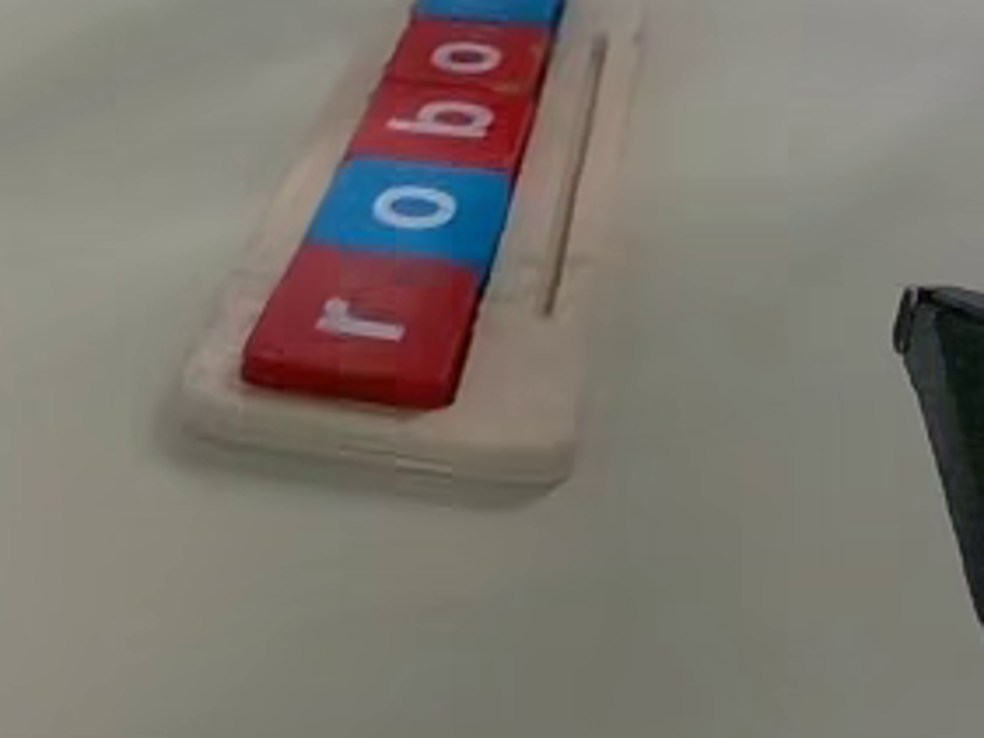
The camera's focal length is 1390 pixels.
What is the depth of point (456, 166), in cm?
27.7
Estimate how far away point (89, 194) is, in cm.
29.6
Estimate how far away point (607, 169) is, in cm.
28.6
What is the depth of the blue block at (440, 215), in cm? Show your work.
True size ≈ 3.5 cm
Opposite edges: (328, 192), (503, 228)
Size in the image = √((503 − 328)² + (228 − 192)²) = 179 px
Depth = focal length × true size / size in the image = 1390 × 3.5 / 179 = 27.2 cm
